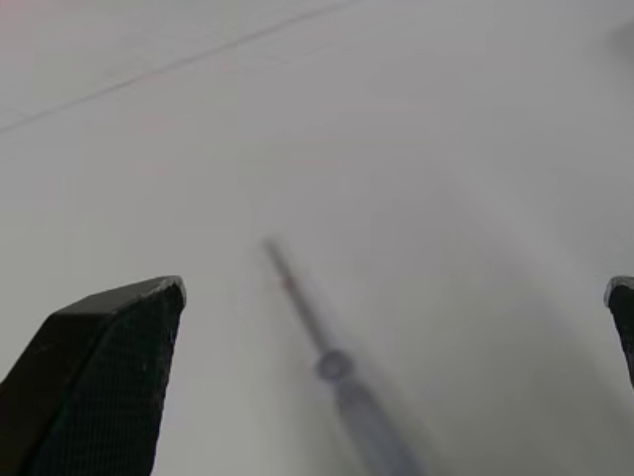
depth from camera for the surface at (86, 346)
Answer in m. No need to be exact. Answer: 0.07m
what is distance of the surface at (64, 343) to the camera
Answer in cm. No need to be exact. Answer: 7cm
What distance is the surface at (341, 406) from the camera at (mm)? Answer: 196mm
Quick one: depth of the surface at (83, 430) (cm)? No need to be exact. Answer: 7cm
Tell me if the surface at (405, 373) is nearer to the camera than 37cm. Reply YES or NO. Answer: YES
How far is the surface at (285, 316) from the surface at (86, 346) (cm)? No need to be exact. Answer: 15cm
